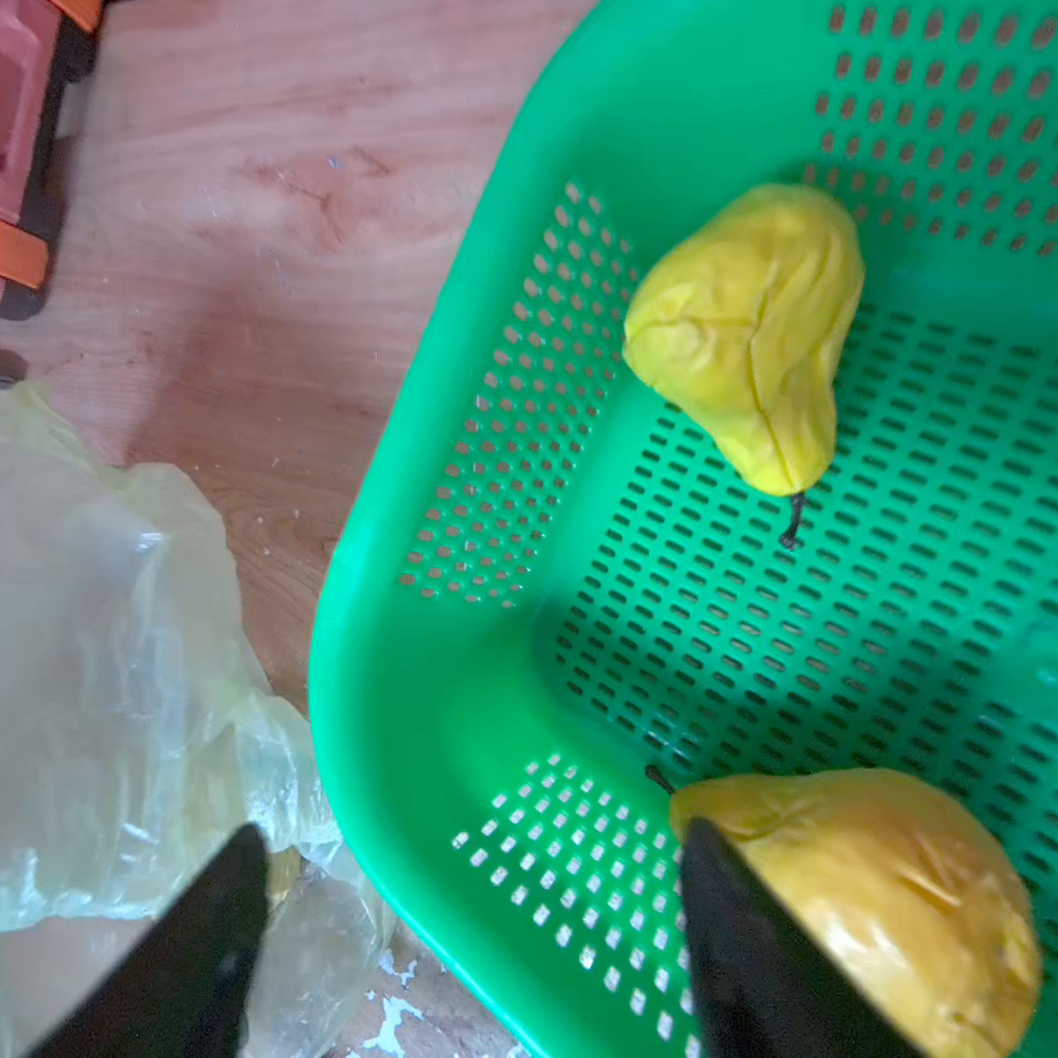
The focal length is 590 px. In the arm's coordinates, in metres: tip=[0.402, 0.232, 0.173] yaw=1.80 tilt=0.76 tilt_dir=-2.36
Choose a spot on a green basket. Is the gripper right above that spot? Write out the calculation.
Green basket: at (1044, 622)
Going straight down, the gripper lands at: (653, 718)
Error right in the image ≈ 0.118 m
Error up in the image ≈ 0.035 m
Image right, in the arm's axes = (cos(yaw), sin(yaw)) = (cos(1.80), sin(1.80)) = (-0.227, 0.974)
Image up, in the arm's axes = (-sin(yaw), cos(yaw)) = (-0.974, -0.227)
Move = error right · image right + error up · image up = 0.118 · (-0.227, 0.974) + 0.035 · (-0.974, -0.227) = (-0.061, 0.107) m
New position = tip + move = (0.402, 0.232) + (-0.061, 0.107) = (0.341, 0.339) m
Length of the move = √((-0.061)² + 0.107²) = 0.123 m
Lined up (within 0.02 m)? 0.123 ≥ 0.02, so no
